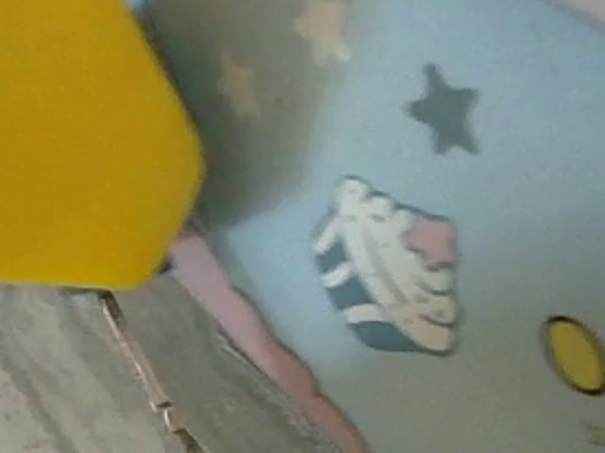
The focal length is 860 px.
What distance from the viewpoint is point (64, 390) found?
0.160 metres

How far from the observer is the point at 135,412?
15.6 cm

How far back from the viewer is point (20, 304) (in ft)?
0.556

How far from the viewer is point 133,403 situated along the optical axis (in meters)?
0.157

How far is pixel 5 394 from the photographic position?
0.161 meters

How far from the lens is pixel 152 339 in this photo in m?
0.163

